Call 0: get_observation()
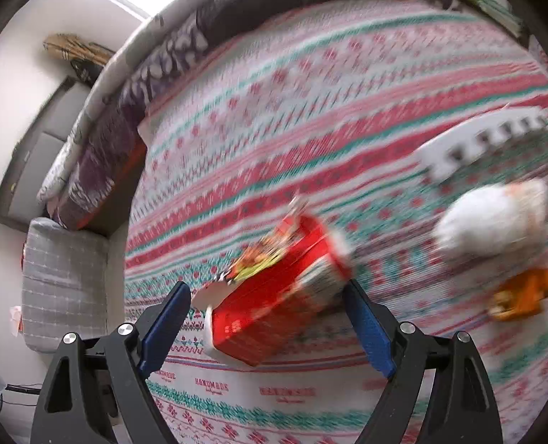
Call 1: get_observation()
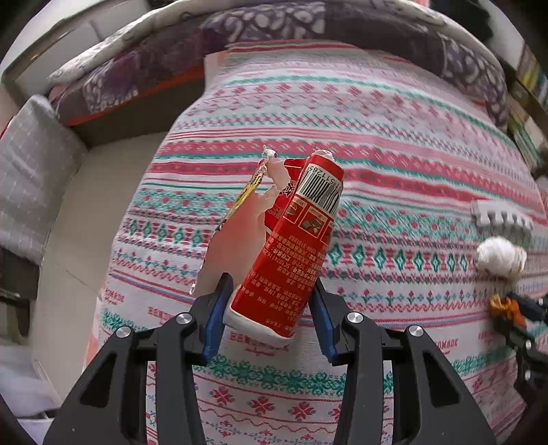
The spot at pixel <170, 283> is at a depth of 5.8 in.
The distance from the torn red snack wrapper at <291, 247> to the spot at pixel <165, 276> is 4.5 in.
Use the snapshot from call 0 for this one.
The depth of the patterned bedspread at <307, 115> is 6.5 in.
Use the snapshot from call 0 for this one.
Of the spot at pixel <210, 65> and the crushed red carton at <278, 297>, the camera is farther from the spot at pixel <210, 65>.
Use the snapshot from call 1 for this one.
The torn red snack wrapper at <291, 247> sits 3.5 in from the camera.
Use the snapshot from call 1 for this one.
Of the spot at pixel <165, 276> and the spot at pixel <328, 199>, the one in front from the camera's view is the spot at pixel <328, 199>.
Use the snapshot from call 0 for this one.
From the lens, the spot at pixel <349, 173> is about 5.4 in away.
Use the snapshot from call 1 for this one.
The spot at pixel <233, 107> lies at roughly 8.6 in from the camera.
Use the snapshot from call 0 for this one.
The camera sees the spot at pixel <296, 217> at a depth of 4.7 in.
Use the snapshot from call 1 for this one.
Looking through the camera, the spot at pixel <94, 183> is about 25.5 in away.
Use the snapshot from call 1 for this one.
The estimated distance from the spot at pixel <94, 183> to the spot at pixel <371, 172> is 38.0 in.
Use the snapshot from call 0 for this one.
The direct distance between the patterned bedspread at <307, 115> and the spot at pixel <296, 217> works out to 3.9 in.
